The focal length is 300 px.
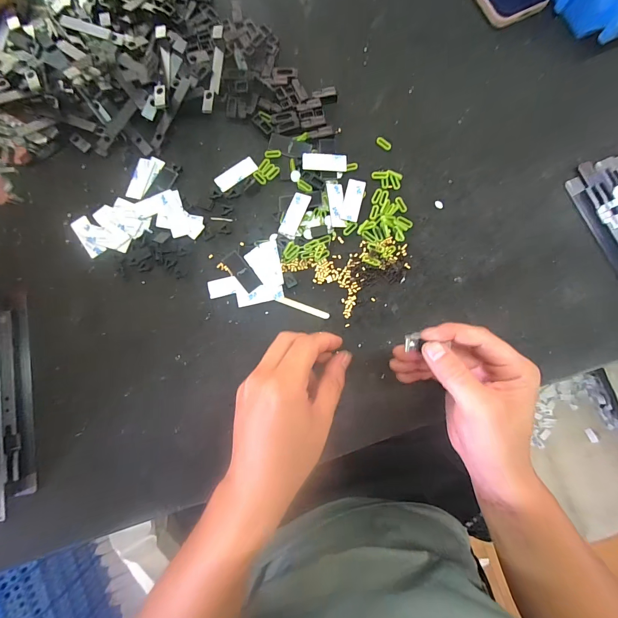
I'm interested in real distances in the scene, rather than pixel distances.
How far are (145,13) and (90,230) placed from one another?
27.3cm

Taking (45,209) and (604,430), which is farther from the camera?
(604,430)

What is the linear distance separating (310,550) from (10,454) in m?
0.34

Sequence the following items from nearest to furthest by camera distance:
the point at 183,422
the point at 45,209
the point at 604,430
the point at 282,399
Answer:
the point at 282,399 → the point at 183,422 → the point at 45,209 → the point at 604,430

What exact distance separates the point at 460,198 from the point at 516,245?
0.08 meters

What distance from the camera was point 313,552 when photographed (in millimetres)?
358

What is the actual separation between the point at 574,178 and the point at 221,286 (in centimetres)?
42.2

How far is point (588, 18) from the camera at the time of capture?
348mm

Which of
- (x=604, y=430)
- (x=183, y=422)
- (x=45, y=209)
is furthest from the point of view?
(x=604, y=430)

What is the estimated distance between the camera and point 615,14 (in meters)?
0.32

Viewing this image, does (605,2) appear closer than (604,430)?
Yes

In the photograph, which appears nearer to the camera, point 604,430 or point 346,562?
point 346,562

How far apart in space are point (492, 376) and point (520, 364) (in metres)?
0.02

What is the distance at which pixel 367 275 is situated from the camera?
1.096ft

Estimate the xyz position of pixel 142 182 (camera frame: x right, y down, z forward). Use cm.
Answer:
(-19.6, -14.9, 35.2)

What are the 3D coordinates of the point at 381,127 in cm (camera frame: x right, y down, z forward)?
(8.7, -21.8, 36.0)

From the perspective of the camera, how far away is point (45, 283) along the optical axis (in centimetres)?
33.5

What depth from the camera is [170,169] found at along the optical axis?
0.35 m

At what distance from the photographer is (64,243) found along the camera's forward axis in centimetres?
34.3

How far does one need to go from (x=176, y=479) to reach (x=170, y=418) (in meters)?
0.06

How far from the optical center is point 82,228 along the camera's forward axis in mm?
345

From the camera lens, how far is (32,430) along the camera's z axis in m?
0.31

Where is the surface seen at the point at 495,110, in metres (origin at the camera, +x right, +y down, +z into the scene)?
(0.223, -0.237, 0.357)
